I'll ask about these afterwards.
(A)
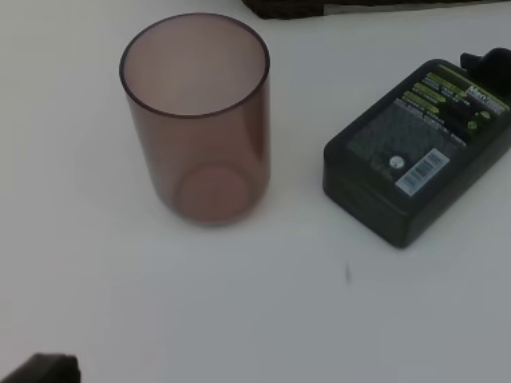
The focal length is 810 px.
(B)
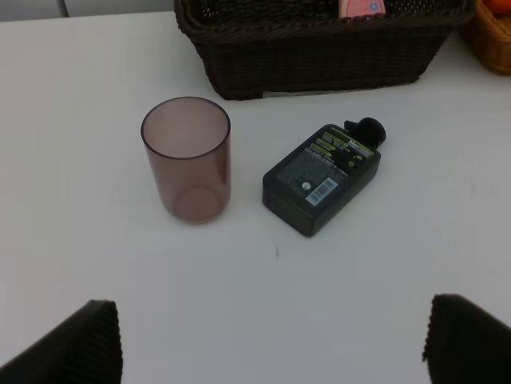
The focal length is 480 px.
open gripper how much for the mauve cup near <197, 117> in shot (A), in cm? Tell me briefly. 6.5cm or so.
